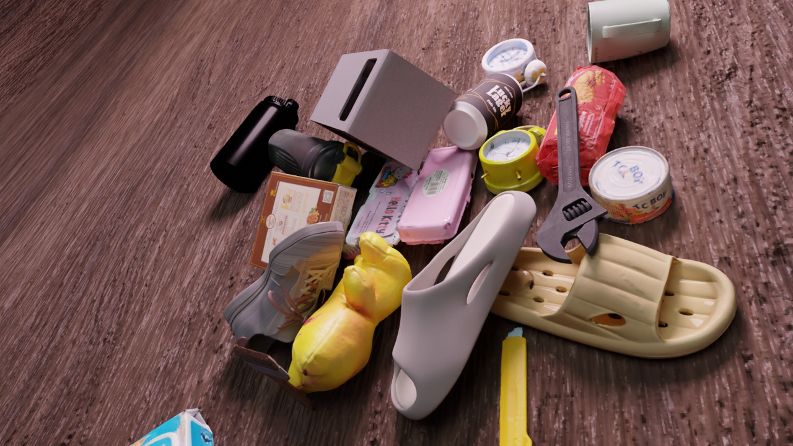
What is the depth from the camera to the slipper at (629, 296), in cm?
56.8
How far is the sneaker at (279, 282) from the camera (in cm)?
69.4
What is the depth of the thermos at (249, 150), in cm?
106.1
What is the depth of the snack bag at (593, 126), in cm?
71.7
